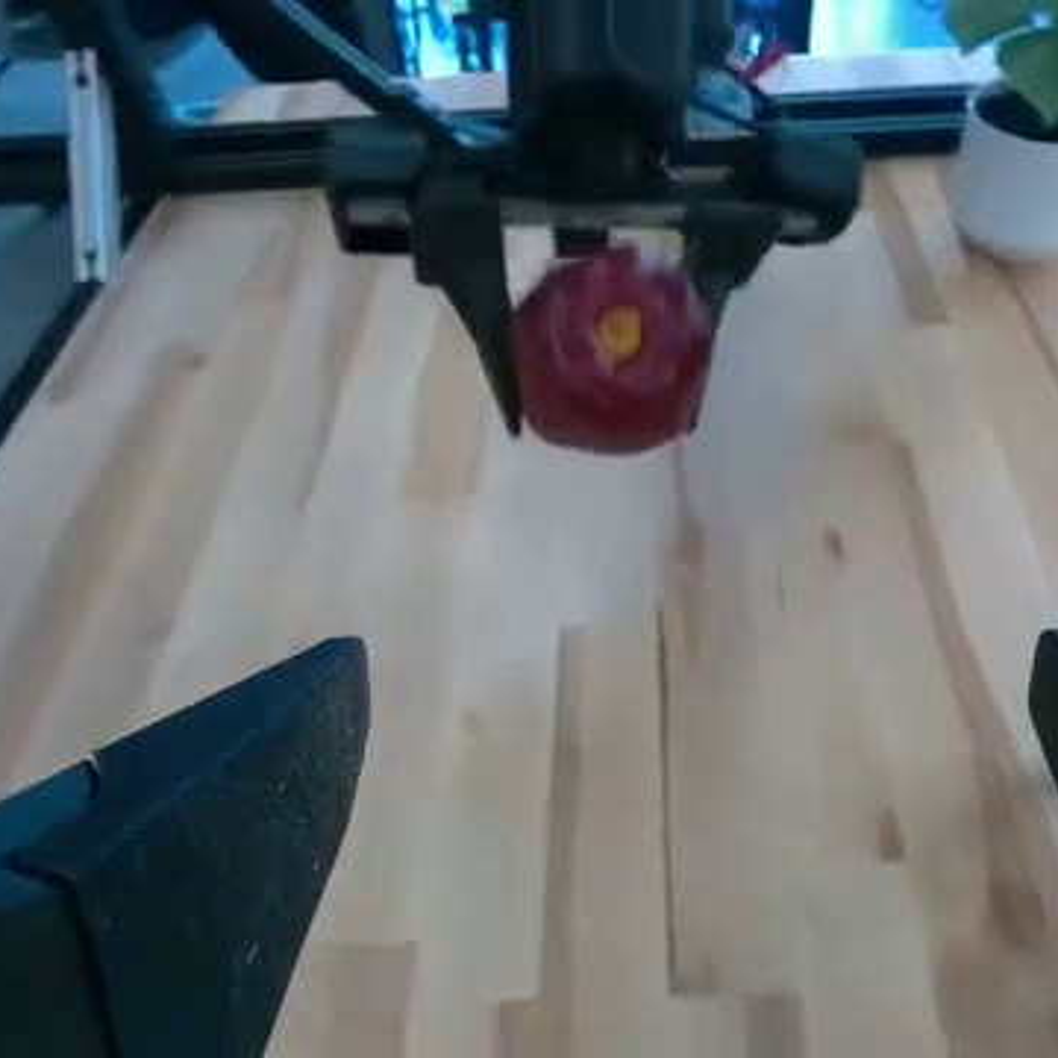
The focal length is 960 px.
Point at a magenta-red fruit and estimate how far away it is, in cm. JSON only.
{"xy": [612, 327], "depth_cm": 29.4}
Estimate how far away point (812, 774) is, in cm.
36.7
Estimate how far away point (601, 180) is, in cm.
32.9
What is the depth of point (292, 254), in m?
0.65
